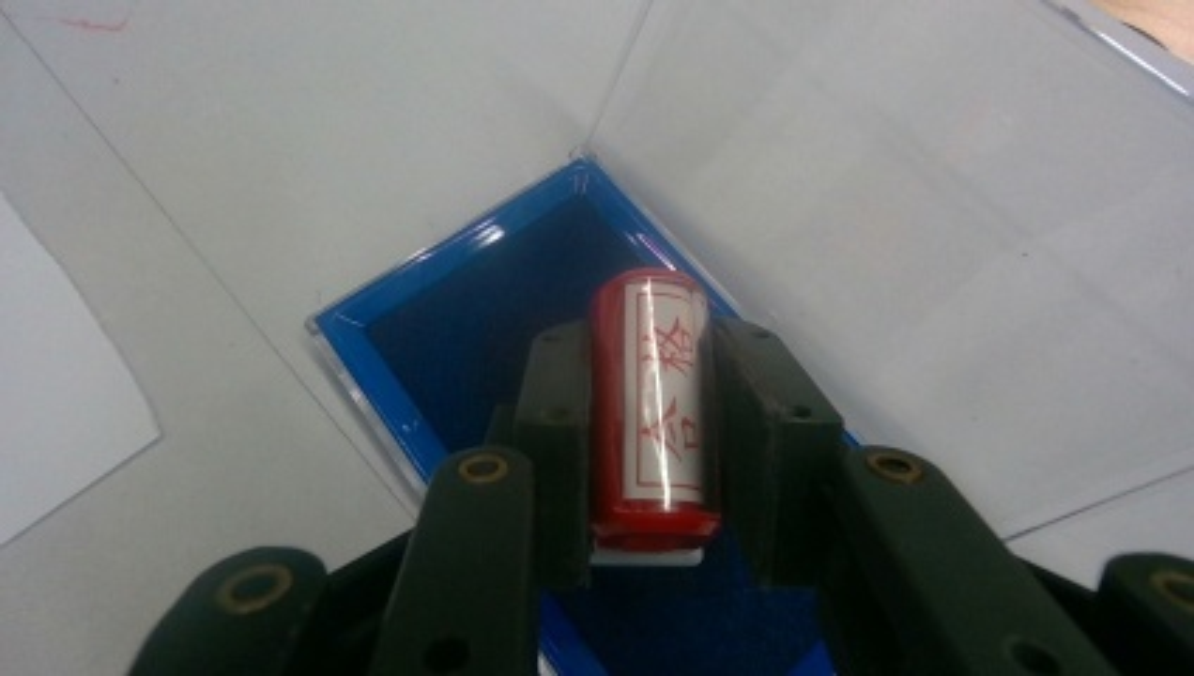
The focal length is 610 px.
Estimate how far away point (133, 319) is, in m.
0.158
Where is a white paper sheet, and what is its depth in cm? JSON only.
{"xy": [77, 415], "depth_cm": 14.8}
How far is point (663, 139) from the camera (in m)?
0.193
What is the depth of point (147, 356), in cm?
15.5
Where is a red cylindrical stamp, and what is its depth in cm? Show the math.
Position in the image: (651, 370)
Endpoints: (656, 268), (656, 550)
Span in pixels = 550 - 268 = 282 px
Actual span ≈ 4.3 cm
Distance = focal length × actual span / span in pixels = 610 × 4.3 / 282 = 9.3 cm
